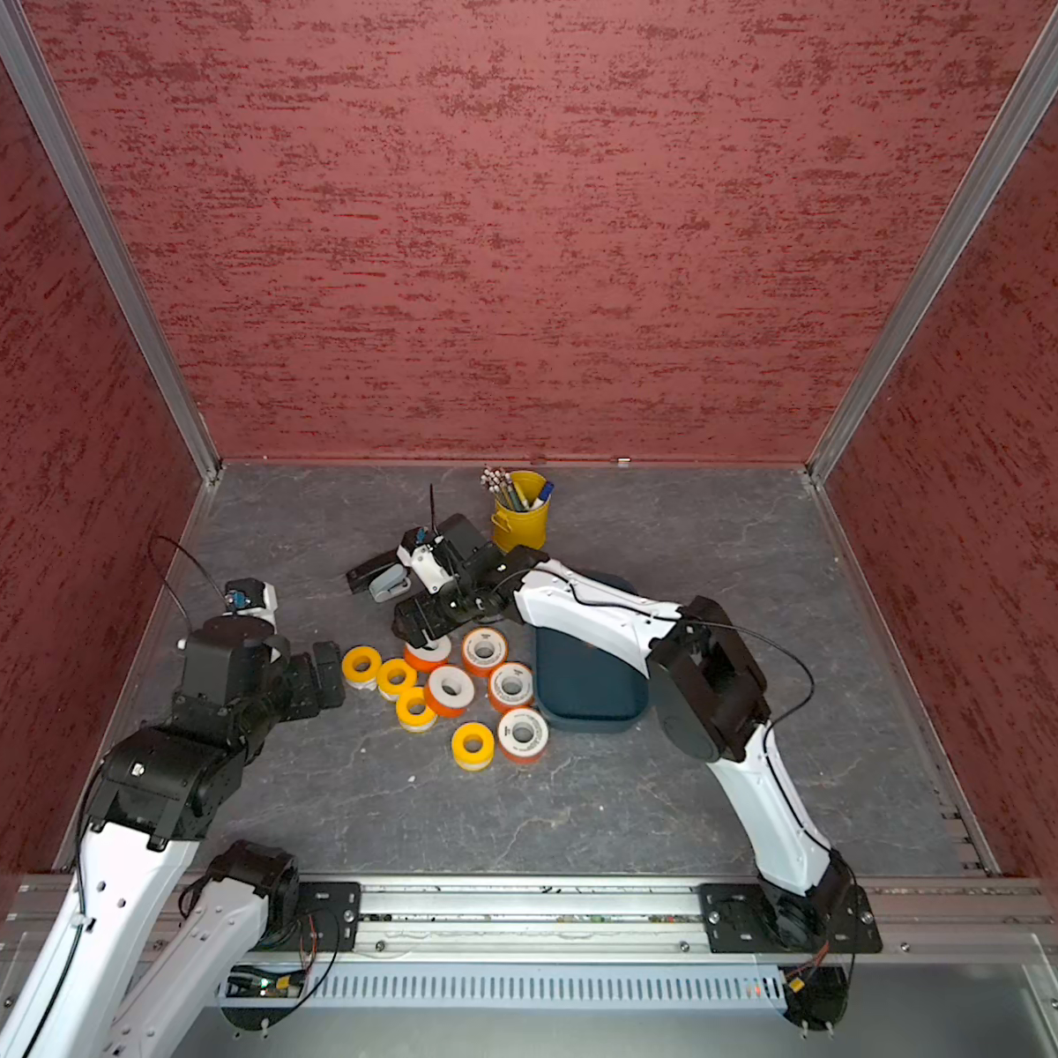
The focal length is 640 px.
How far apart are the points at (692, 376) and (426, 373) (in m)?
0.463
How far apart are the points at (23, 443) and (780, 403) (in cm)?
116.9
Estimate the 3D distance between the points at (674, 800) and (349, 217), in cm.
91.1
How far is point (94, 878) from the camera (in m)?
0.429
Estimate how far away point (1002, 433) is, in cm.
83.4
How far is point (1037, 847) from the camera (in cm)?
78.6
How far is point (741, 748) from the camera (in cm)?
59.2
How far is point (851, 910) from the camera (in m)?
0.761
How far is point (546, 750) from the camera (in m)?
0.873
